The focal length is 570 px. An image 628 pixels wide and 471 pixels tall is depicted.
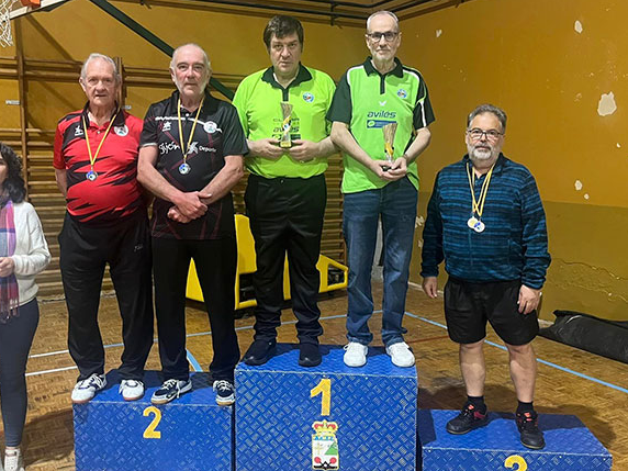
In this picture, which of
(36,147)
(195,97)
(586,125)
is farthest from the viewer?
(36,147)

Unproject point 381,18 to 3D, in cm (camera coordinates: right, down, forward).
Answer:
(31, -100, 262)

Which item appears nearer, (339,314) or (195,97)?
(195,97)

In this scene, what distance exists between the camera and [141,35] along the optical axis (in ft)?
18.6

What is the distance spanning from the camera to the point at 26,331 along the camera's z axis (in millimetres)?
2469

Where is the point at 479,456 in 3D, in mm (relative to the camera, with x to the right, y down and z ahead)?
(731, 980, 2578)

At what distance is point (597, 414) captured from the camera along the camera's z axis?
3405 millimetres

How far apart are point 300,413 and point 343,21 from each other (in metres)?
5.82

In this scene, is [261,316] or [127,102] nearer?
[261,316]

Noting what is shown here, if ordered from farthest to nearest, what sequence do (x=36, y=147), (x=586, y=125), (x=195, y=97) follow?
(x=36, y=147) > (x=586, y=125) > (x=195, y=97)

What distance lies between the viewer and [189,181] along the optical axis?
247cm

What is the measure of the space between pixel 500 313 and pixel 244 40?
509cm

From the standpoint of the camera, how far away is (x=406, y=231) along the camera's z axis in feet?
9.06

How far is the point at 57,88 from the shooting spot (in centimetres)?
583

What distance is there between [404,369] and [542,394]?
148 cm

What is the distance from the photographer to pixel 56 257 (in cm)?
600

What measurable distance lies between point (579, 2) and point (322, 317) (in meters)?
3.55

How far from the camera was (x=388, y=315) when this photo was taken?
9.29 feet

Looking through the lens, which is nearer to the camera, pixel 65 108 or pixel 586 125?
pixel 586 125

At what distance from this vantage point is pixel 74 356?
8.69ft

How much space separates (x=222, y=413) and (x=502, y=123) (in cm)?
182

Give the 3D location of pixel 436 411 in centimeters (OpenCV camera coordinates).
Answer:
(62, 90, 295)

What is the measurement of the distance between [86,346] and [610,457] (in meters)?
2.40
